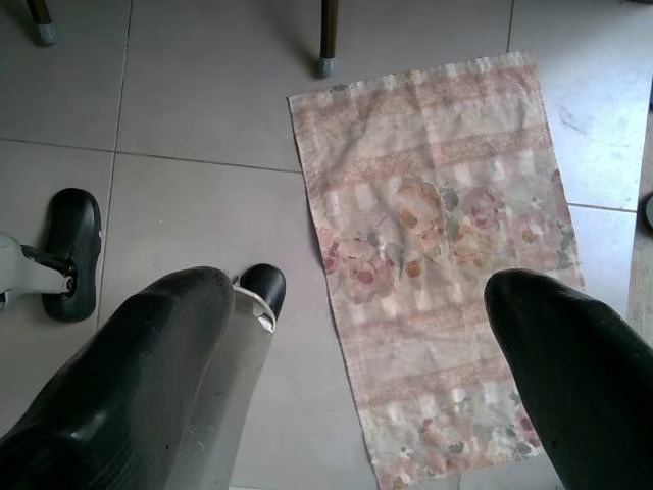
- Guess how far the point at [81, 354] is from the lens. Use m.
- 0.062 metres
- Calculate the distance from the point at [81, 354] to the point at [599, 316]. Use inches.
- 3.3 inches
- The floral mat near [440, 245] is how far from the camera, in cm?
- 64.0 centimetres
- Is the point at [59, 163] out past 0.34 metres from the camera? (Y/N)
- Y
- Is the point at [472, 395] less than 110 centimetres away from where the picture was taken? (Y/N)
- Y
